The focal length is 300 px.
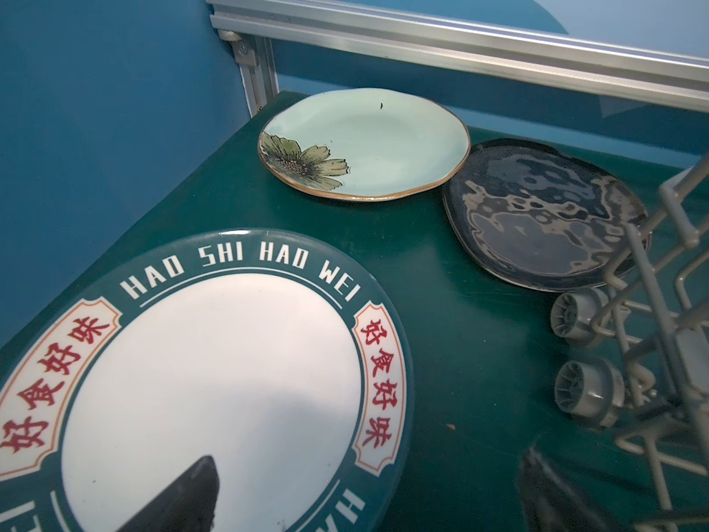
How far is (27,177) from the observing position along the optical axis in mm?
215

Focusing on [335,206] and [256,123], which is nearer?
[335,206]

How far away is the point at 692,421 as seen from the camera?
0.280 ft

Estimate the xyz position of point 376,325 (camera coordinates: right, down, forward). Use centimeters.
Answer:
(1.3, 3.4, 17.3)

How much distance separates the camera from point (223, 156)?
310 mm

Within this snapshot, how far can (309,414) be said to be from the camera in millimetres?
150

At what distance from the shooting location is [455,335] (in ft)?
0.61

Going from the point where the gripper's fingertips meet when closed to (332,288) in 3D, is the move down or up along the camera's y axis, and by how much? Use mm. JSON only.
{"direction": "up", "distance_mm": 45}

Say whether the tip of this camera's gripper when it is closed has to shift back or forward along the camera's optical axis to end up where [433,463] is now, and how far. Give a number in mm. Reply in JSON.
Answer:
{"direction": "forward", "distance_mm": 52}

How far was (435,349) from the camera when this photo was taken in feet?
0.59

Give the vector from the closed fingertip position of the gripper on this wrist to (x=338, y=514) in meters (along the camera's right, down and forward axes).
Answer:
(-0.009, 0.038, 0.029)

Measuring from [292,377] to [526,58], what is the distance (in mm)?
329

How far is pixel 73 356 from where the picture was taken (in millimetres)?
160

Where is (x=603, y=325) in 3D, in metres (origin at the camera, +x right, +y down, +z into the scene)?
(0.137, 0.031, 0.156)

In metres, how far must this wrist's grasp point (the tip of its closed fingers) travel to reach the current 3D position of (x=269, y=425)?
0.07

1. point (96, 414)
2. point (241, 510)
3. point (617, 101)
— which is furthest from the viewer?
point (617, 101)

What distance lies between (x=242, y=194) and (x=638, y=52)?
1.176ft

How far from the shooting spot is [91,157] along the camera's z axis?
25.1cm

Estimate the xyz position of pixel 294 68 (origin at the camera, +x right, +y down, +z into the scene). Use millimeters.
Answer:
(-73, -221, 390)

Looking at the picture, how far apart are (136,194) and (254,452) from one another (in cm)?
24.8

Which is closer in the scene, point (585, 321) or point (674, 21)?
point (585, 321)

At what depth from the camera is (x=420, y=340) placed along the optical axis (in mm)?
183

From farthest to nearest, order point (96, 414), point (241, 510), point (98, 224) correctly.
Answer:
point (98, 224)
point (96, 414)
point (241, 510)

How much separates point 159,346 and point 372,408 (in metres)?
0.13

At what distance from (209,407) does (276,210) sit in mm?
153

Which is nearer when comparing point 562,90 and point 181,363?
point 181,363

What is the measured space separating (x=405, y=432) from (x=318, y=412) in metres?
0.05
